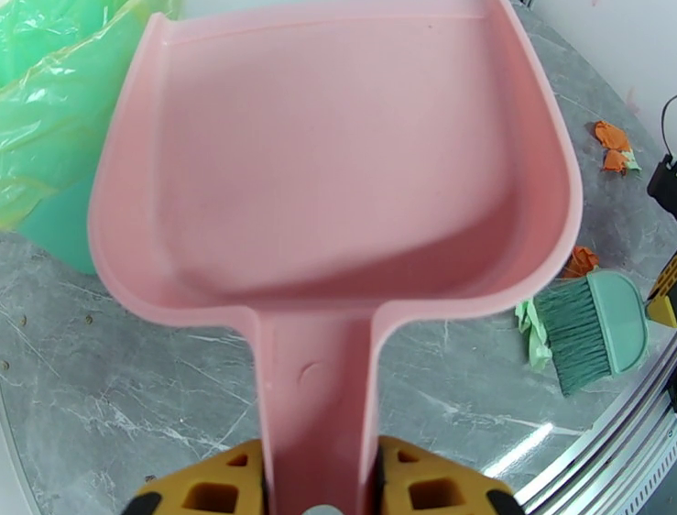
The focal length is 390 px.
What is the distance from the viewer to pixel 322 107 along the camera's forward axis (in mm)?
120

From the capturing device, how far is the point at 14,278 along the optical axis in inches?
13.48

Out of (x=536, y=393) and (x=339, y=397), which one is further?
(x=536, y=393)

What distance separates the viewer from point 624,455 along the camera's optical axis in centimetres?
30.7

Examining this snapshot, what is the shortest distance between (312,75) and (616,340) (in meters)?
0.37

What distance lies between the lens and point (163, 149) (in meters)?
0.12

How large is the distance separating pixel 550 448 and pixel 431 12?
1.288 feet

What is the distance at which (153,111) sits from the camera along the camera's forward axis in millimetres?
121

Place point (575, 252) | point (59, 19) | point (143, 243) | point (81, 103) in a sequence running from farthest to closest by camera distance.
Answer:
point (575, 252), point (59, 19), point (81, 103), point (143, 243)

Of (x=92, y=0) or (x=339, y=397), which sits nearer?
(x=339, y=397)

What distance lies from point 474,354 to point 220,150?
313mm

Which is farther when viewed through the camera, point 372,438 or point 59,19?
point 59,19

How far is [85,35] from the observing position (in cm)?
26.3

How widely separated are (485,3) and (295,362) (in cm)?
14.5

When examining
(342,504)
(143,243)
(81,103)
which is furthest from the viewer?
(81,103)

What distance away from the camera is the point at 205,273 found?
0.377 feet

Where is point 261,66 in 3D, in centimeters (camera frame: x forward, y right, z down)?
(12.4, -2.7, -6.8)

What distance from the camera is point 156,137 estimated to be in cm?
12.1

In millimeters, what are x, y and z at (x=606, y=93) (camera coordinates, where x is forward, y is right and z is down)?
(535, 510, -310)

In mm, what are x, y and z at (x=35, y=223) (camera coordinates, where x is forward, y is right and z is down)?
(221, -230, -27)

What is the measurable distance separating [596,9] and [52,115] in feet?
2.97

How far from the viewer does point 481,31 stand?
11.9 cm

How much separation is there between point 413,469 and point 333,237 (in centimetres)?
7.0
